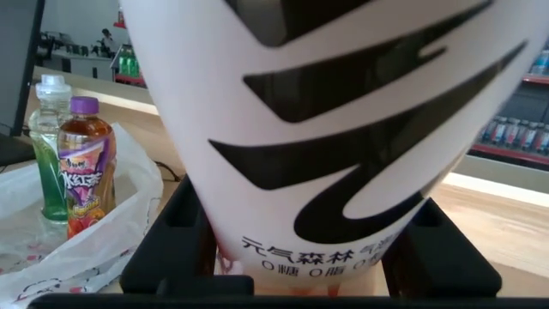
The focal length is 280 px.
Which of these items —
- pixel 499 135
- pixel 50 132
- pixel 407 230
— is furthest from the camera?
pixel 499 135

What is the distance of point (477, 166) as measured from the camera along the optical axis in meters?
0.468

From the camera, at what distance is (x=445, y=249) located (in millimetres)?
75

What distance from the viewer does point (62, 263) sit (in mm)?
311

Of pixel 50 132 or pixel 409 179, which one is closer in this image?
pixel 409 179

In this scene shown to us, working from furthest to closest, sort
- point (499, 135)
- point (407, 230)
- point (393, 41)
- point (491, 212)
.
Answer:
point (499, 135)
point (491, 212)
point (407, 230)
point (393, 41)

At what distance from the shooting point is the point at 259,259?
0.244ft

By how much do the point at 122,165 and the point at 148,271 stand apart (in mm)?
411

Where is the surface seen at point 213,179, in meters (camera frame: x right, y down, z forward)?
(-0.012, 0.005, 0.058)

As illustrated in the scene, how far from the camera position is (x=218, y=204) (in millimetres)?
65

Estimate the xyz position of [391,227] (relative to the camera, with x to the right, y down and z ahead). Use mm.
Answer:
(28, 17, 66)

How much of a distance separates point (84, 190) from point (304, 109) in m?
0.403

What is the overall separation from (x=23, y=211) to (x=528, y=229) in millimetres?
809

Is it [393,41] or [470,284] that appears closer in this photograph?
[393,41]

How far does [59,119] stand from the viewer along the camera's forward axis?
381 millimetres

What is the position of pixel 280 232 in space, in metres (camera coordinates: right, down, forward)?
(0.002, 0.017, 0.063)

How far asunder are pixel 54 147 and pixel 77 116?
0.084m

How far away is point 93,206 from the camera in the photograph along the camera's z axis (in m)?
0.371

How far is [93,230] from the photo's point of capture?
337 mm

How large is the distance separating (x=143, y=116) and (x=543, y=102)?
221.1cm

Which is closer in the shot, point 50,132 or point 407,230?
point 407,230

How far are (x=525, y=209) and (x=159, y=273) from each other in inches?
23.08

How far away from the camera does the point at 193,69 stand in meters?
0.042
